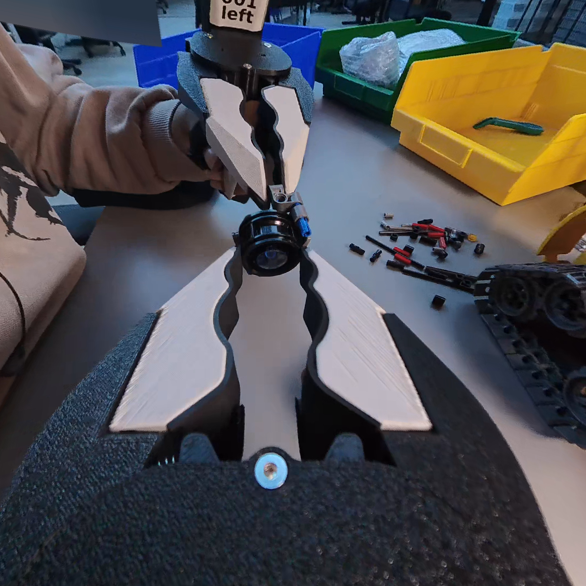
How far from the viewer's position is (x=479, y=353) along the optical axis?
232mm

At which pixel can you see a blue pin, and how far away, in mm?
(305, 228), 142 mm

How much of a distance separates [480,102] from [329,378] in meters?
0.59

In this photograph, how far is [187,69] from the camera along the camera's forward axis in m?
0.18

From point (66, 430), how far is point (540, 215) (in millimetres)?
450

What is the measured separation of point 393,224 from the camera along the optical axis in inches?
12.95

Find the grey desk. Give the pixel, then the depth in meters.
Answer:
(360, 165), 0.412 meters

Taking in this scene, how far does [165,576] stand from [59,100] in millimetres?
381

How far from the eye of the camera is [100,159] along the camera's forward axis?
0.28m

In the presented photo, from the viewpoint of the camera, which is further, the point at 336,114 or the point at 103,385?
the point at 336,114

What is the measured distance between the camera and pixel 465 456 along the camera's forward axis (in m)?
0.06

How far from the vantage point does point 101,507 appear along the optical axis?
0.05 metres

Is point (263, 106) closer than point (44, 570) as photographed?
No

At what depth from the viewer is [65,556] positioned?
42 millimetres

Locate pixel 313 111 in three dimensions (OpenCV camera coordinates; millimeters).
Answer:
(37, -343, 539)

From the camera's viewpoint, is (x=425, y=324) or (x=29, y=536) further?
(x=425, y=324)

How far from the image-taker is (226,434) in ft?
0.60

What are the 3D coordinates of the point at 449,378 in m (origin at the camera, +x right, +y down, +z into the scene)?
(0.039, 0.021, 0.077)

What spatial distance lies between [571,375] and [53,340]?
0.36 m
